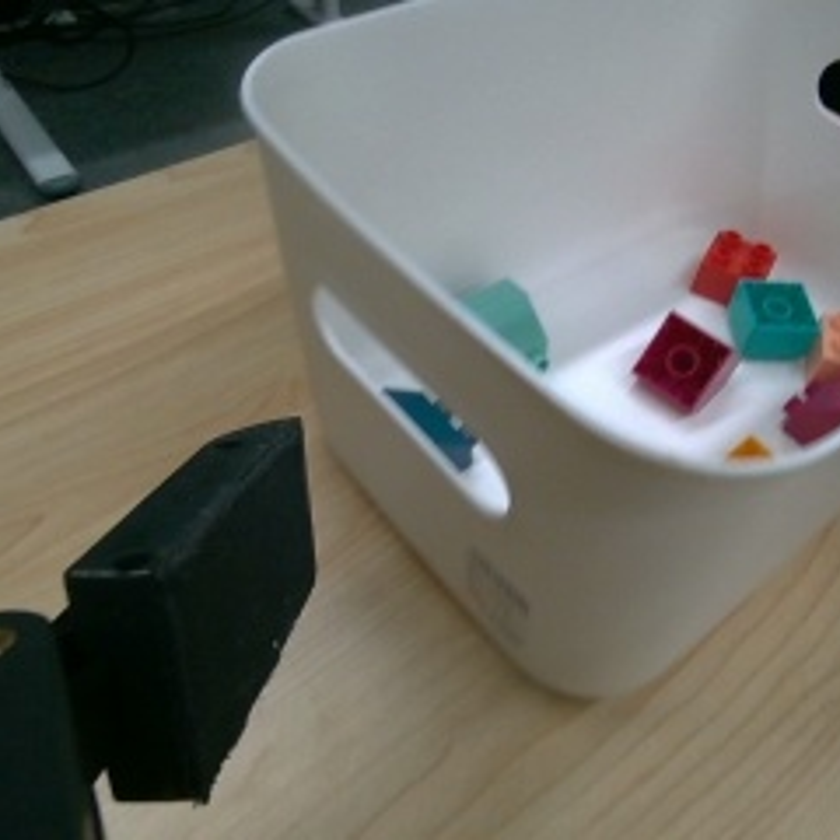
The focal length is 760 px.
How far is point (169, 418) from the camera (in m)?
0.305
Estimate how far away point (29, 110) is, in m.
1.522
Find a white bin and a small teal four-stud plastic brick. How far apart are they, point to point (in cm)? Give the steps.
White bin: pixel (533, 141), depth ~ 30.2 cm
Small teal four-stud plastic brick: pixel (775, 323), depth ~ 34.0 cm
Difference across the image ~ 12.8 cm
Depth difference = 34.0 - 30.2 = 3.8 cm
Distance = sqrt(difference across the image**2 + depth difference**2) = sqrt(12.8**2 + 3.8**2) = 13.4 cm
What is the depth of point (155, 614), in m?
0.065
